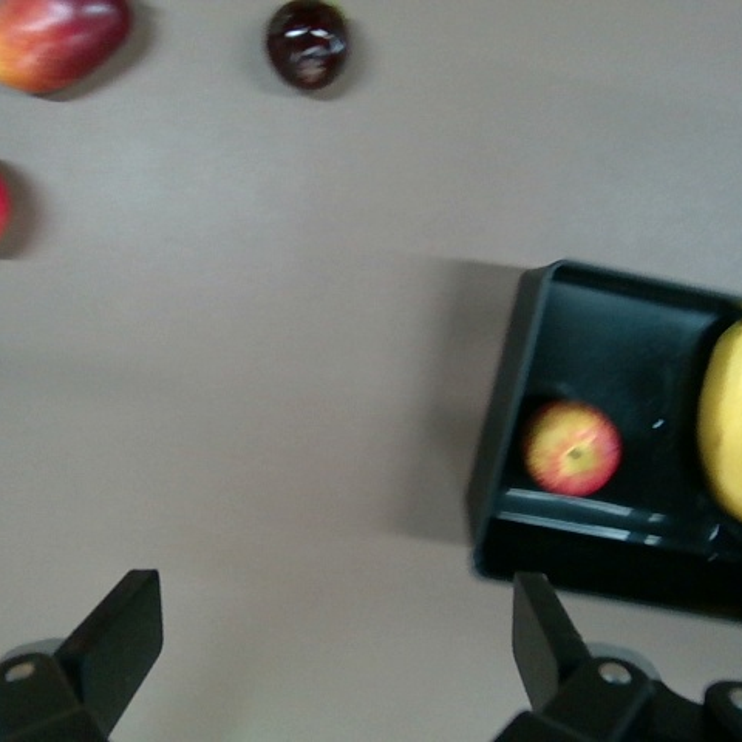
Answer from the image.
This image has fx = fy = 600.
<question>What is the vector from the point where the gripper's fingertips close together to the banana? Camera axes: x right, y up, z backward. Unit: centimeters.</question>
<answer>[30.3, 7.4, -31.5]</answer>
